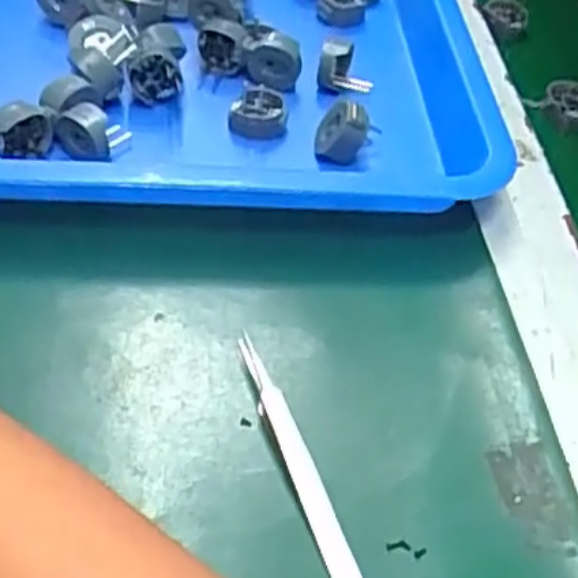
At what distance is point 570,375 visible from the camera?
0.356m

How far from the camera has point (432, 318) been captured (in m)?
0.364

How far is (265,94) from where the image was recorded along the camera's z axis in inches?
17.25

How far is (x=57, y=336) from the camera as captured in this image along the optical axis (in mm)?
340

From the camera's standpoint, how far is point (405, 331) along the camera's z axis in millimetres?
360

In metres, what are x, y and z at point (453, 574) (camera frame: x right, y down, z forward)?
(0.054, 0.094, 0.283)

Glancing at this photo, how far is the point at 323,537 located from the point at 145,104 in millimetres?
255

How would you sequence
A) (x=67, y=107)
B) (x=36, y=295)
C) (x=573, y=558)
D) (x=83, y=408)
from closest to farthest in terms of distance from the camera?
(x=573, y=558)
(x=83, y=408)
(x=36, y=295)
(x=67, y=107)

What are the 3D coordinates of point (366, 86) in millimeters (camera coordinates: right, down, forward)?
(42, -109, 478)

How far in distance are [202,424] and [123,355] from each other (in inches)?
1.79

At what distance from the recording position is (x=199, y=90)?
1.544 ft

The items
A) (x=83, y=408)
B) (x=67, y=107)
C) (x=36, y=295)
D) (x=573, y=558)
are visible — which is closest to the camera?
(x=573, y=558)

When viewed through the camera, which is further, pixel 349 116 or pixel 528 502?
pixel 349 116

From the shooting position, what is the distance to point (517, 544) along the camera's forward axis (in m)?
0.290

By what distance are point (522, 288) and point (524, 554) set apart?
134mm

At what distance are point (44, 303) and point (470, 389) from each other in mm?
175

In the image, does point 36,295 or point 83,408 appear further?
point 36,295

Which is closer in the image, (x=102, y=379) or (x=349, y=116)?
(x=102, y=379)

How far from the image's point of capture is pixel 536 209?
1.407 ft

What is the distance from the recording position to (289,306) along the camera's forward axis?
0.368 meters

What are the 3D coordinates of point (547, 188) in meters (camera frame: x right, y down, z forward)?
(0.130, -0.050, 0.441)

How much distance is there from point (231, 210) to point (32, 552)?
0.211 m

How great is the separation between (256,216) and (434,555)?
18.0cm
